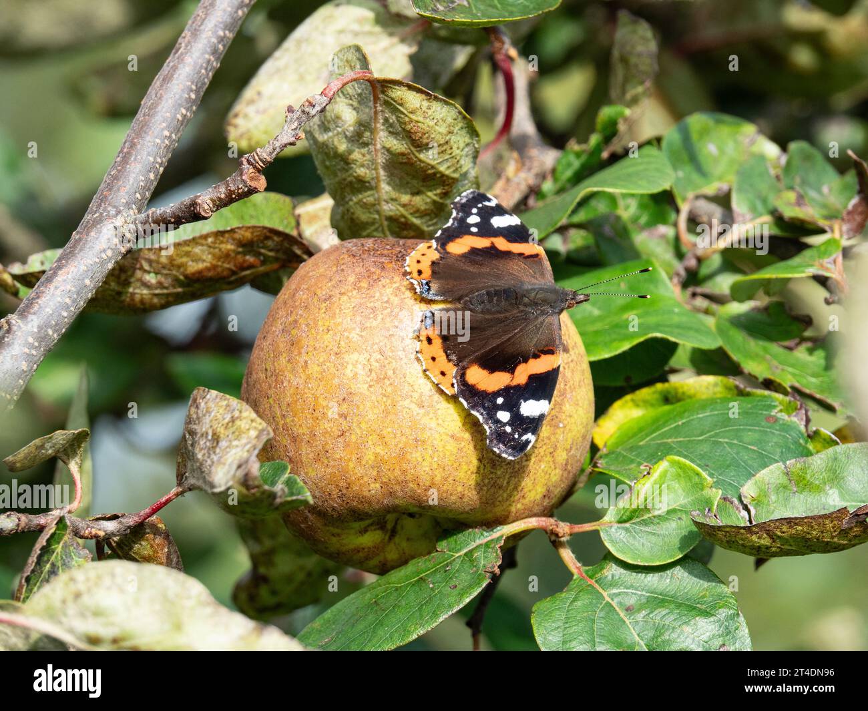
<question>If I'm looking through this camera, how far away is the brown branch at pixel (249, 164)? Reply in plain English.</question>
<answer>The brown branch at pixel (249, 164) has a depth from the camera of 10.3in.</answer>
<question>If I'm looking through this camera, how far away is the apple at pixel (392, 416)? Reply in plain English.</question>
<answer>The apple at pixel (392, 416) has a depth from the camera of 10.6in.</answer>
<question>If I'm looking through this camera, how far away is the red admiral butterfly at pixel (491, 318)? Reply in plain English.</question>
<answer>The red admiral butterfly at pixel (491, 318) has a depth from the camera of 11.6in.</answer>
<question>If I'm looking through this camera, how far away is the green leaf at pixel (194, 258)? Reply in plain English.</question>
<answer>The green leaf at pixel (194, 258) has a depth from the camera of 12.3in.</answer>
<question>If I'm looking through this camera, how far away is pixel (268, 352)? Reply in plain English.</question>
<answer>Pixel (268, 352) has a depth from the camera of 11.2in.</answer>
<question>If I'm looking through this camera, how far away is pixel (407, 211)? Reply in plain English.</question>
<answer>Pixel (407, 211) has a depth from the camera of 12.5in.</answer>
